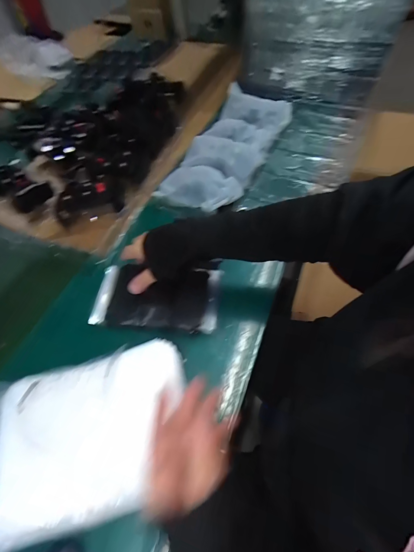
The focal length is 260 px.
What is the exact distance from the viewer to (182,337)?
1.322 feet

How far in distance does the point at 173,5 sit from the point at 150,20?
9.8cm

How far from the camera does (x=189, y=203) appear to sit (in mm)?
520

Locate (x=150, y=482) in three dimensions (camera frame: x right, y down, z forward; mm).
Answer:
(-41, 150, 193)

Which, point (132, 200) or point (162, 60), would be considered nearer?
point (132, 200)

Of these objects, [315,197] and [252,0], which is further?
[252,0]

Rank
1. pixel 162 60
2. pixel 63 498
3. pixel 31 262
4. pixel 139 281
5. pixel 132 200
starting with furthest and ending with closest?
1. pixel 162 60
2. pixel 132 200
3. pixel 31 262
4. pixel 139 281
5. pixel 63 498

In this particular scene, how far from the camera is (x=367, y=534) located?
6.80 inches

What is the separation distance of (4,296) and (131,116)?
1.711 ft

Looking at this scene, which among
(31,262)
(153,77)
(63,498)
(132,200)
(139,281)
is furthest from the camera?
(153,77)

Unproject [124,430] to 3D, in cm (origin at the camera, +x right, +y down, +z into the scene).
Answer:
(-9.8, 18.3, 31.4)

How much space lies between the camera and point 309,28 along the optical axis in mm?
644

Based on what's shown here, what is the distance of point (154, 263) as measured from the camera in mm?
431

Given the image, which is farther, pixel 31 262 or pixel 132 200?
pixel 132 200

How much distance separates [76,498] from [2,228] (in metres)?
0.495

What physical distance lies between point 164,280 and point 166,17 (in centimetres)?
120.3

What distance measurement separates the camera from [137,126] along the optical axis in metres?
0.700

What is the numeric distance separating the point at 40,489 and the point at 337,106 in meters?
0.972

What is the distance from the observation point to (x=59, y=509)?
0.897 feet

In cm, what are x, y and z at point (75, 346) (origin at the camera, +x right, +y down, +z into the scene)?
(-26.7, 14.3, 53.6)

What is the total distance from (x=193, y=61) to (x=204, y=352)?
1.228 metres

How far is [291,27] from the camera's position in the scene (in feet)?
2.159

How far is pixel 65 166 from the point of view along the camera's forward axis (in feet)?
2.044
